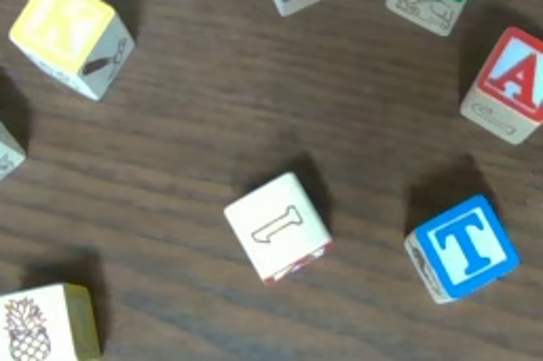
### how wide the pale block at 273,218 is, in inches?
1.1 in

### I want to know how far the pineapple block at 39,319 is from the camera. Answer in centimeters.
24.7 cm

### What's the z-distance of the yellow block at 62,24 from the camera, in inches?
10.1 in

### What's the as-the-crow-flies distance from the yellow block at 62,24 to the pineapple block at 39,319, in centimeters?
11.1 cm

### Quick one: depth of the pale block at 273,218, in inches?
9.9 in

